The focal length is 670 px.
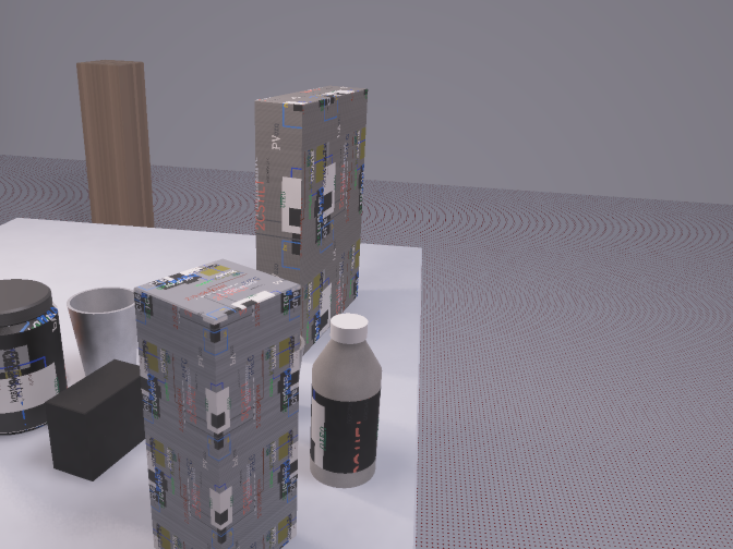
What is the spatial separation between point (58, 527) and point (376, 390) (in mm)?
261

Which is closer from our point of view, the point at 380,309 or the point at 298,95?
the point at 298,95

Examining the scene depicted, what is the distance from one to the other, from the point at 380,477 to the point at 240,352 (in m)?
0.23

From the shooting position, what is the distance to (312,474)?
57.2 cm

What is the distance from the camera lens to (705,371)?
243.4 cm

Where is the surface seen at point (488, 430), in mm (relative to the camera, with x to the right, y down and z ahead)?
(365, 471, 2008)

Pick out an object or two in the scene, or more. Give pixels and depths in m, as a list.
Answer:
- bottle (345, 406): 0.530 m

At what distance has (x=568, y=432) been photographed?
6.625ft

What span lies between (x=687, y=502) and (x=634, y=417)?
0.40 meters

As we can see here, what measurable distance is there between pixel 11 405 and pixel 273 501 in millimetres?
280

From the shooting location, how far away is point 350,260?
2.919 ft

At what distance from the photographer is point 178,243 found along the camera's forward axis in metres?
1.12

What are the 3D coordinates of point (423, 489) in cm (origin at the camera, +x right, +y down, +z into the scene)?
(14.9, 56.1, 174.0)

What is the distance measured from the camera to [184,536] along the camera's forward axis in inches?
17.94

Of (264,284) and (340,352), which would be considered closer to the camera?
(264,284)

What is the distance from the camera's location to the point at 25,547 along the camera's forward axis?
1.576 feet

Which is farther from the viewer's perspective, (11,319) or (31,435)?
(31,435)

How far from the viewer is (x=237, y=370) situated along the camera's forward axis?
0.40 m
